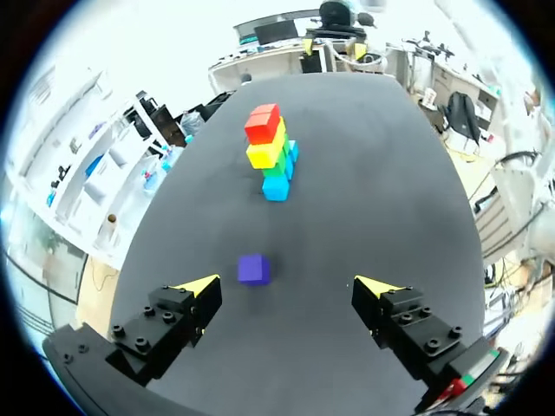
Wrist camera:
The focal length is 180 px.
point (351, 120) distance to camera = 0.37 m
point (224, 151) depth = 0.40 m
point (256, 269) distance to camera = 0.20 m
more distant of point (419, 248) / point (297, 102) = point (297, 102)
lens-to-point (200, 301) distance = 0.08 m
